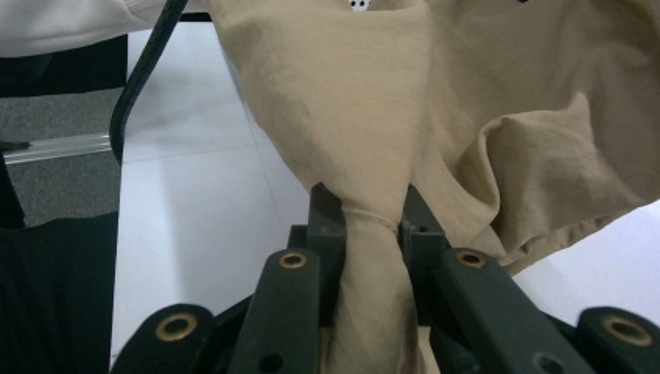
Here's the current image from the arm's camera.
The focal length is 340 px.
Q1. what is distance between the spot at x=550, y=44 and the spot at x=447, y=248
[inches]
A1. about 5.3 in

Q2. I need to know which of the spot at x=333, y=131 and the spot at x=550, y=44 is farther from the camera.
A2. the spot at x=550, y=44

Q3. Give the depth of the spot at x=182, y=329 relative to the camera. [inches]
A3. about 2.3 in

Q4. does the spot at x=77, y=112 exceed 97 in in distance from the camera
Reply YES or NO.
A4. NO

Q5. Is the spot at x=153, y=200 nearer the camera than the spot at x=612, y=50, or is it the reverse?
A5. the spot at x=612, y=50

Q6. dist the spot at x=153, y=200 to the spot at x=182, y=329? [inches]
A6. about 8.7 in

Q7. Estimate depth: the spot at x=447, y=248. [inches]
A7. about 3.1 in

